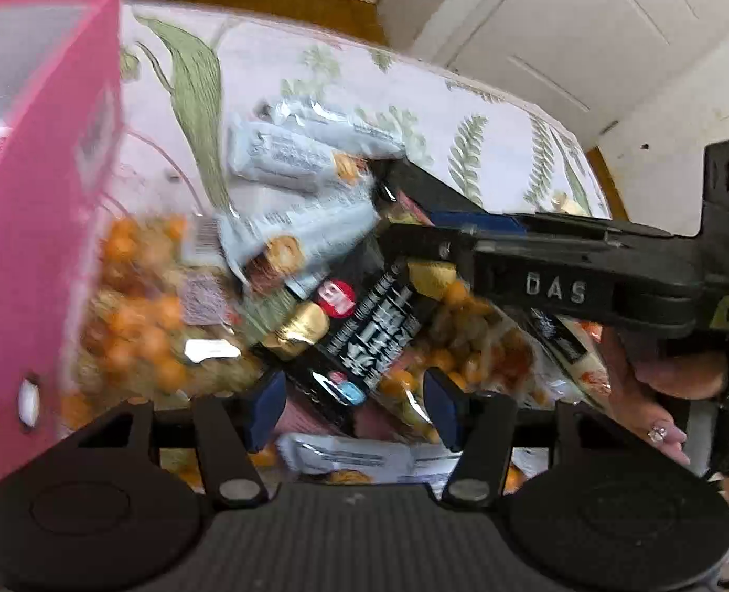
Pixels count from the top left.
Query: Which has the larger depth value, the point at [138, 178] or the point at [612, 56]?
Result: point at [612, 56]
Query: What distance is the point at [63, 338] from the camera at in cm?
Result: 13.5
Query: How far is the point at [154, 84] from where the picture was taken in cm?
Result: 20.8
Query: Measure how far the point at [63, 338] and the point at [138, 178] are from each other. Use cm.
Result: 10.1
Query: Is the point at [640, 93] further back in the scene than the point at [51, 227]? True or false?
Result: true
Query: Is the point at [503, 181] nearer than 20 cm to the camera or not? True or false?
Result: false
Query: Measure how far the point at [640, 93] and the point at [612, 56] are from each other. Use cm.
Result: 25.6
